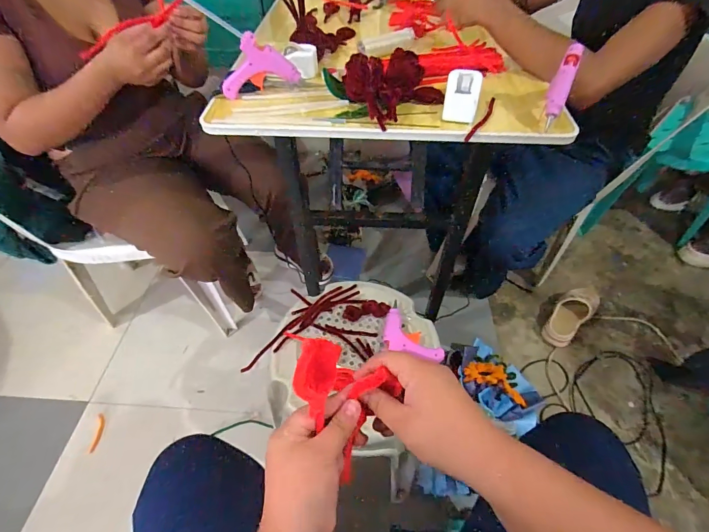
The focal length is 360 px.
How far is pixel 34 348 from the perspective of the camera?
1.180 m

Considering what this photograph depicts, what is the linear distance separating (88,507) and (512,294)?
1337 mm

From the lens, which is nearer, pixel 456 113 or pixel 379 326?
pixel 456 113

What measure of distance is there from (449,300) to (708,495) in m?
0.800

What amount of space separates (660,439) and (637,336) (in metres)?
0.318

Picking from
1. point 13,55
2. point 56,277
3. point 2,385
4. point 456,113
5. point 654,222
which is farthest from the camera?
point 654,222

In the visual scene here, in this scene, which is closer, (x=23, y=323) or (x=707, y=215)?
(x=23, y=323)

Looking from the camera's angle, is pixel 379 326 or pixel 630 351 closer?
pixel 379 326

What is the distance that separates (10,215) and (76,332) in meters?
0.573

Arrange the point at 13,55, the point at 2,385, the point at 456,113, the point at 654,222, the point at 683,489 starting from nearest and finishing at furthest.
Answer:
the point at 456,113
the point at 13,55
the point at 683,489
the point at 2,385
the point at 654,222

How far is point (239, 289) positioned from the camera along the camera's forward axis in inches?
40.57

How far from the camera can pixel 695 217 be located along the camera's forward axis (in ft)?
4.499

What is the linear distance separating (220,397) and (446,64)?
0.998 metres

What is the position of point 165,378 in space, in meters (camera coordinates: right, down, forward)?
(-0.549, 0.328, 1.039)

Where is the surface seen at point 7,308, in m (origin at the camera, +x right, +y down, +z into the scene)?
(-1.172, 0.144, 1.208)

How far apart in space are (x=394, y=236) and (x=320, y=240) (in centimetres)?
27.1

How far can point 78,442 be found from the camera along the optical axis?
93.4 centimetres

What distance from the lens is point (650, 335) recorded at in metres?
1.155

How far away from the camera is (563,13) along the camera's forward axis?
0.870 metres

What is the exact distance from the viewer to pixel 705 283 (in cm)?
125.1

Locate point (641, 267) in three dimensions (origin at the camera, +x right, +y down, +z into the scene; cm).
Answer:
(108.1, 0.5, 134.7)

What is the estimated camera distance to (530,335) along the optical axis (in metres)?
1.158

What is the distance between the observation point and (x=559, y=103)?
1.715 ft
